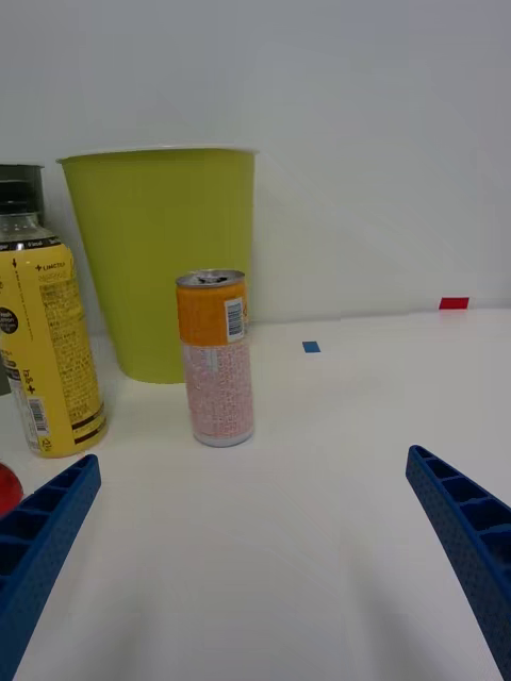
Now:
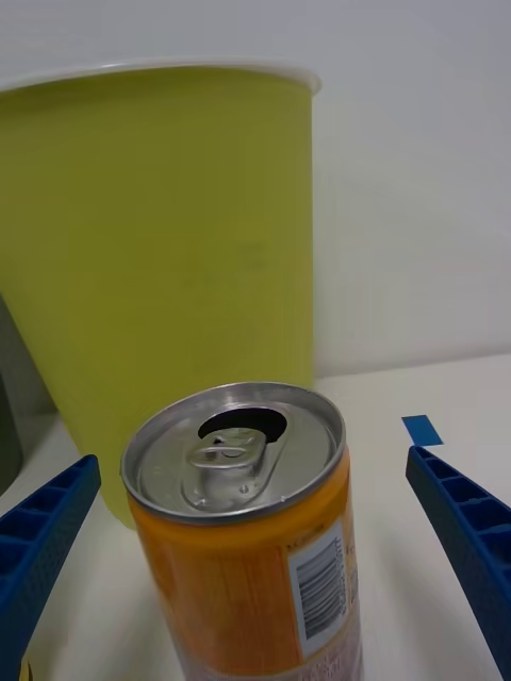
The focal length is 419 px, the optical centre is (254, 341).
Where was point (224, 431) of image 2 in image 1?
[207, 277]
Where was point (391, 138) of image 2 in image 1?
[308, 176]
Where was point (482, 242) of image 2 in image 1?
[362, 244]
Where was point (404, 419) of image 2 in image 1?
[303, 342]
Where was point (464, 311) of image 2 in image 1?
[351, 287]
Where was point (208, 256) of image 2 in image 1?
[200, 228]
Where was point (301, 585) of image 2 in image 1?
[228, 313]
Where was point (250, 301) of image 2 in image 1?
[217, 252]
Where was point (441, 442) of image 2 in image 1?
[319, 351]
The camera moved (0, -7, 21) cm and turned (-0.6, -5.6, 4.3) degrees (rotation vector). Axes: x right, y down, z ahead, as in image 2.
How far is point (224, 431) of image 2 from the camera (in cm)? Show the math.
In image 1: (207, 277)
Lens distortion: small
Without the rotation = (207, 277) rotated by (0.6, 5.6, -4.3) degrees = (243, 275)
Shift in y = 275 − 431 = -156 px
Pixels from centre = 275 − 341 = -66 px
Depth = (focal length × move down − pixels from centre × move ahead) ÷ shift = (419 × (-7) − (-66) × 21) ÷ (-156) = (-2933 − (-1386)) ÷ (-156) = -1547 ÷ (-156) = 9.9 cm
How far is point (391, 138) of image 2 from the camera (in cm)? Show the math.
In image 1: (308, 176)
Lens distortion: small
Without the rotation = (308, 176) rotated by (0.6, 5.6, -4.3) degrees = (338, 163)
Shift in x = 338 − 391 = -53 px
Pixels from centre = 338 − 254 = 84 px
Depth = (focal length × move right − pixels from centre × move ahead) ÷ shift = (419 × 0 − 84 × 21) ÷ (-53) = (0 − 1764) ÷ (-53) = -1764 ÷ (-53) = 33.3 cm
